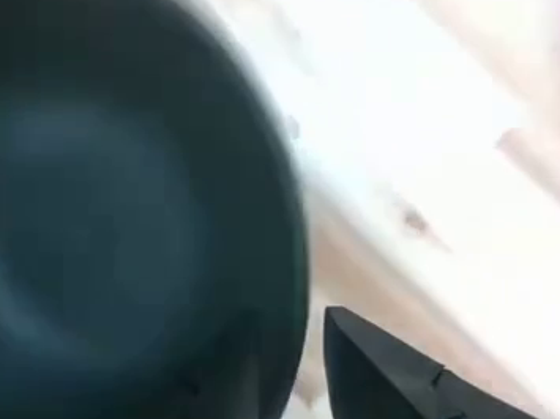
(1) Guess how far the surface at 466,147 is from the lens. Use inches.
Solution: about 10 in
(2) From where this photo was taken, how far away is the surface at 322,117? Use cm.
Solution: about 26 cm
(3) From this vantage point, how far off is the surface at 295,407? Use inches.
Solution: about 10 in
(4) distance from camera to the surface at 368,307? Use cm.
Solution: about 25 cm
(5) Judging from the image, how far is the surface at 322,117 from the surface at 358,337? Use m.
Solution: about 0.18 m
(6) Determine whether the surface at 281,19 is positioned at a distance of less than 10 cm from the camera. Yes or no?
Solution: no
